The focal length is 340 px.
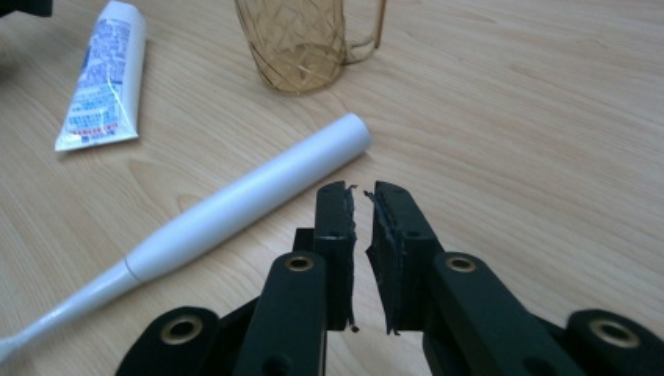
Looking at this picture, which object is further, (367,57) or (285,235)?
(367,57)

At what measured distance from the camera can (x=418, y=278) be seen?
77mm

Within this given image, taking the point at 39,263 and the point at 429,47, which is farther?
the point at 429,47

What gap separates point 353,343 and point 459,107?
17.0cm

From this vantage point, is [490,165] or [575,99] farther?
[575,99]

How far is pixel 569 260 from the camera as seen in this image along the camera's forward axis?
16.6 centimetres

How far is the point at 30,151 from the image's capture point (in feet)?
0.839

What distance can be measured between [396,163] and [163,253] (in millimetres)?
142

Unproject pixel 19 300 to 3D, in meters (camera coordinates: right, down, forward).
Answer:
(-0.170, 0.061, 0.184)

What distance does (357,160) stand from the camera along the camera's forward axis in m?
0.217

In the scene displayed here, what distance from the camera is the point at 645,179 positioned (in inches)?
7.39

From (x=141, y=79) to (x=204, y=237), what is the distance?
19.4cm

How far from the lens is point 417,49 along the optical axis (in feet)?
0.919

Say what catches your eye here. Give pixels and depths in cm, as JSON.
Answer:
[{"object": "toothbrush", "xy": [235, 207], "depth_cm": 18.6}]

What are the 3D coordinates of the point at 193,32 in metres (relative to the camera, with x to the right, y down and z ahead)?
(-0.137, -0.154, 0.336)

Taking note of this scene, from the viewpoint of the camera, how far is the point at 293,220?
0.644 ft

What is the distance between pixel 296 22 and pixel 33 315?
0.223m

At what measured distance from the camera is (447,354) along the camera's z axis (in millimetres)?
66
